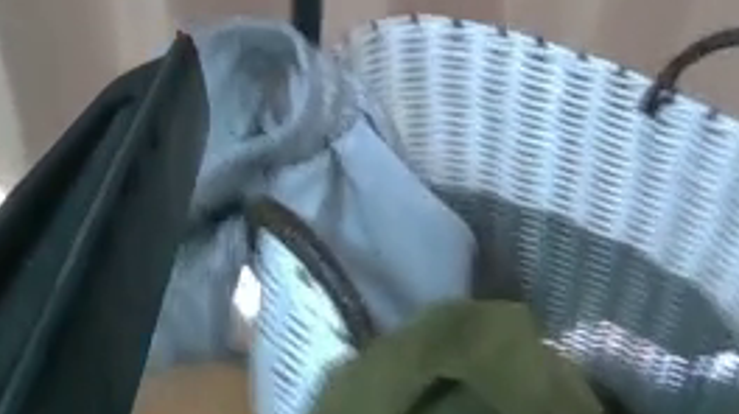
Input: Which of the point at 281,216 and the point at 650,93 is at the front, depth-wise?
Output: Closer: the point at 281,216
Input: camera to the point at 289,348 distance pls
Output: It's about 43.6 centimetres away.
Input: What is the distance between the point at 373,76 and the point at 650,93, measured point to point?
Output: Around 22.1 centimetres, point to point.
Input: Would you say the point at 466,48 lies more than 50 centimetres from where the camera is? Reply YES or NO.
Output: YES
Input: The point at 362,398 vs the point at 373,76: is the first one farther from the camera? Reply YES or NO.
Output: NO
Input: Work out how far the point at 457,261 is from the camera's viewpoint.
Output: Roughly 48.6 centimetres from the viewpoint.
